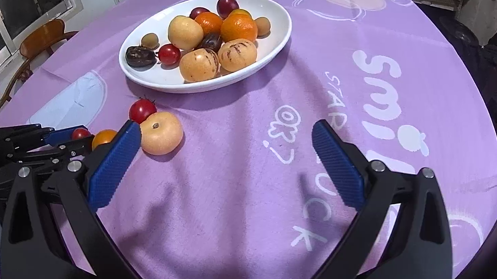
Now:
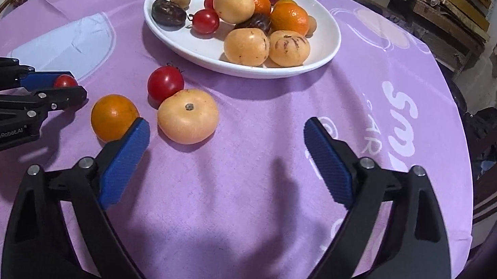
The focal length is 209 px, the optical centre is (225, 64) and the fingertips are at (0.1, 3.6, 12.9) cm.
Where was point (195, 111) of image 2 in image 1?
[160, 127]
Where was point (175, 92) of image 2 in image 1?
[146, 118]
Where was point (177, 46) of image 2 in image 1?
[143, 82]
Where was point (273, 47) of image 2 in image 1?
[220, 59]
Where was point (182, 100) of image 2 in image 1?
[150, 121]
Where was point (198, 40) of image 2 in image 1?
[168, 71]
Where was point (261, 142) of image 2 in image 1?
[224, 141]
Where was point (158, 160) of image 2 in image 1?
[144, 171]
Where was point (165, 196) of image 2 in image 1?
[151, 198]
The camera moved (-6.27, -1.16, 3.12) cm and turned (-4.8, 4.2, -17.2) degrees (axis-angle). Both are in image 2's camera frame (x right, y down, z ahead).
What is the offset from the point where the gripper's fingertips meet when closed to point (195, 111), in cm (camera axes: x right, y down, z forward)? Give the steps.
In image 1: (160, 127)
Lens distortion: too large to triangulate
Depth ~ 14.1 cm
Right of the camera = (x - centre x) * depth / focal length = (195 - 225) * 14.1 / 209 = -2.0 cm
Down from the camera = (y - centre y) * depth / focal length = (111 - 64) * 14.1 / 209 = 3.2 cm
Offset = (right, down, depth) - fingertips = (-2.0, 3.2, 14.1) - (0.1, 3.6, 12.9) = (-2.1, -0.4, 1.2) cm
Between the fingers? maybe
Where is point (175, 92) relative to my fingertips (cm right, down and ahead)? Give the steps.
In image 1: (146, 118)
Lens distortion: too large to triangulate
Depth ~ 16.2 cm
Right of the camera ~ -4.1 cm
Down from the camera ~ 2.3 cm
Offset = (right, down, depth) - fingertips = (-4.1, 2.3, 16.2) - (0.1, 3.6, 12.9) = (-4.2, -1.3, 3.3) cm
Between the fingers? no
